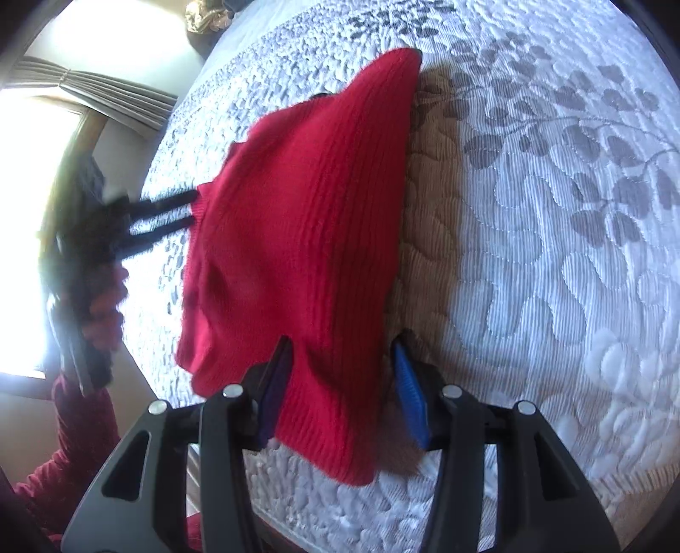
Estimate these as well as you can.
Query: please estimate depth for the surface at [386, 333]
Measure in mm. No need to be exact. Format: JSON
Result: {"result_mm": 143}
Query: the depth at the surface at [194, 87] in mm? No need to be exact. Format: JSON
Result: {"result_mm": 608}
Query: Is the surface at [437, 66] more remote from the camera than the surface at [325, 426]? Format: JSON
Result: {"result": true}
